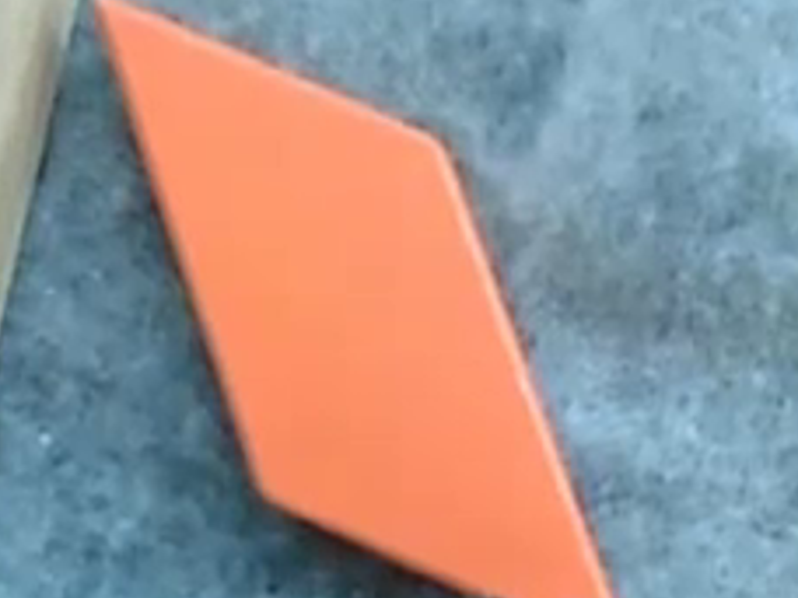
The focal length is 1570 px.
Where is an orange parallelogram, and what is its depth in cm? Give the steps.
Position in the image: (386, 417)
Edge pixels: (215, 353), (485, 254)
Apparent size = √((485 − 215)² + (353 − 254)²) = 288 px
True size ≈ 2.4 cm
Distance from the camera = focal length × true size ÷ apparent size = 1570 × 2.4 ÷ 288 = 13.1 cm
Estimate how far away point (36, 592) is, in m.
0.139
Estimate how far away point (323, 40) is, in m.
0.150
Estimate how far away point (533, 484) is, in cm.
13.5
